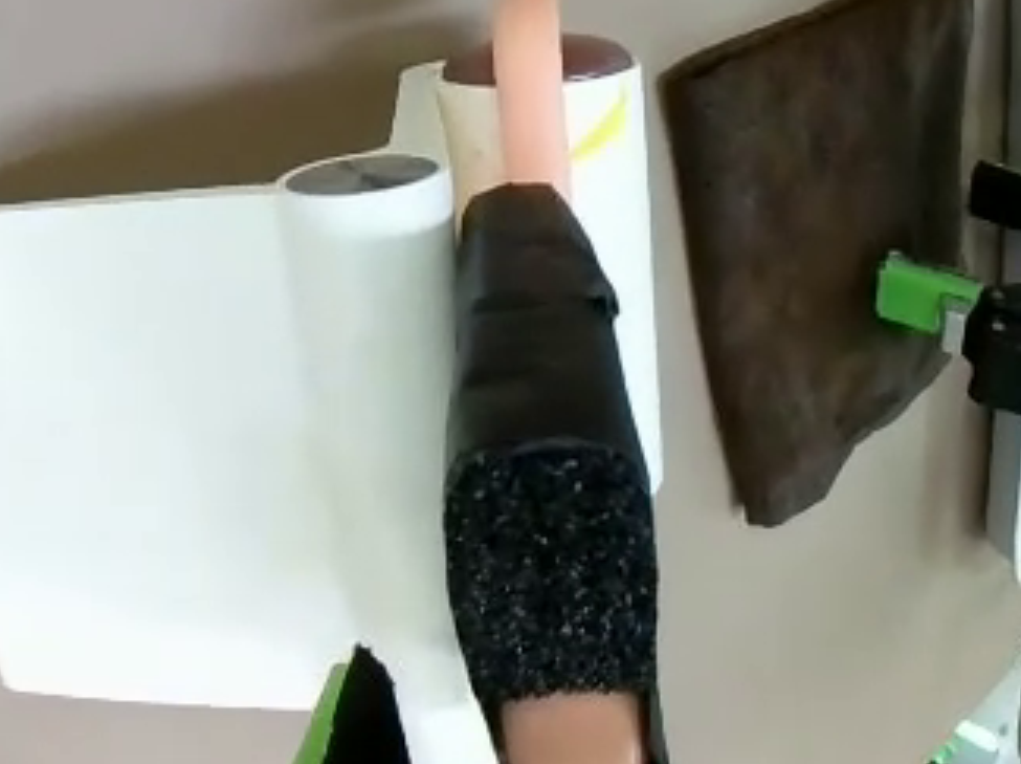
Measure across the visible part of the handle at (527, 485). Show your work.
Actual size ≈ 1.9 cm
Opposite edges: (444, 494), (647, 474)
Size in the image = √((647 − 444)² + (494 − 474)²) = 204 px
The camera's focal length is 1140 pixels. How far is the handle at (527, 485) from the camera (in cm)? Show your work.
Distance from the camera = focal length × actual size ÷ size in the image = 1140 × 1.9 ÷ 204 = 10.6 cm
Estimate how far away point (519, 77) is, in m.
0.188
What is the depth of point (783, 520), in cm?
39.1
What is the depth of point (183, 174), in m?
0.221
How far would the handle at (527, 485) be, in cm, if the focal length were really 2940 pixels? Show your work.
Distance from the camera = focal length × actual size ÷ size in the image = 2940 × 1.9 ÷ 204 = 27.4 cm
